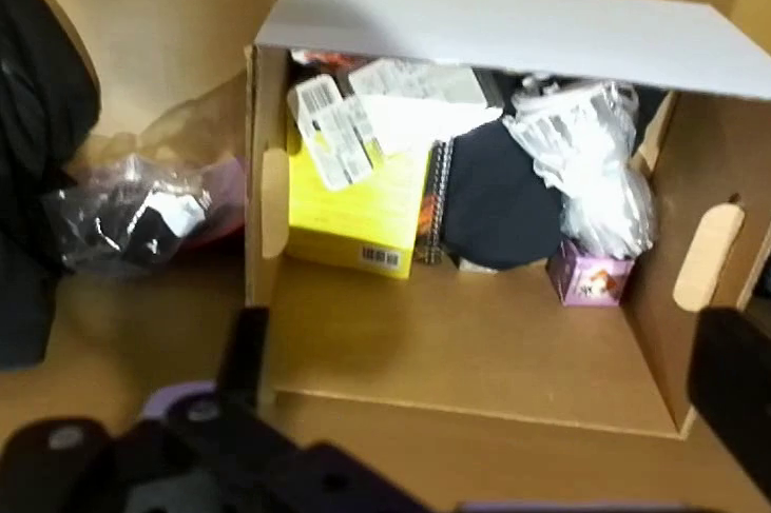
1. What's the small pink box at (593, 282)'s width?
Options: 1.1 inches | 2.2 inches
2.2 inches
2. What's the real length of the small pink box at (593, 282), longest dimension?
Options: 1.7 inches | 6.6 inches | 3.3 inches | 0.9 inches
3.3 inches
3. How far is the small pink box at (593, 282) to the yellow box at (355, 208)?
Options: 2.3 inches | 10.2 inches | 4.8 inches
10.2 inches
